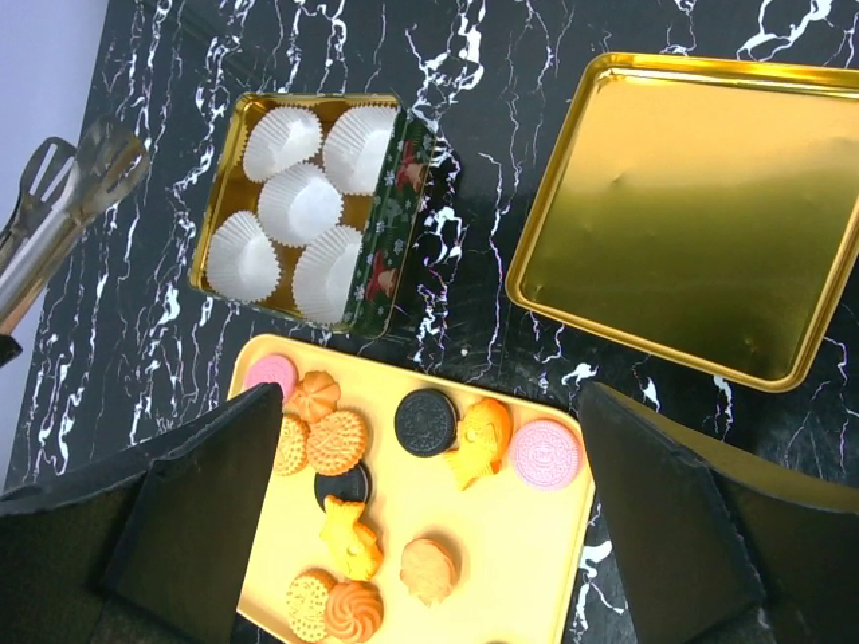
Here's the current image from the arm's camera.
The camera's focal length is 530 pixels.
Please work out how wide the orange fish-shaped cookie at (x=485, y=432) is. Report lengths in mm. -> Around 31 millimetres.
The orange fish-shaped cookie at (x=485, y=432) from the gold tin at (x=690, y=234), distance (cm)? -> Around 17.3 centimetres.
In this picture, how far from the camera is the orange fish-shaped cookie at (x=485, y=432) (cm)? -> Around 33.4 centimetres.
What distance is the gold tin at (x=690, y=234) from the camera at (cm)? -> Around 31.0 centimetres.
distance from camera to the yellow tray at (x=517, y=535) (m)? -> Around 0.332 metres.
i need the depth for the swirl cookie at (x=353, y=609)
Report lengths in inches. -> Around 14.1 inches.
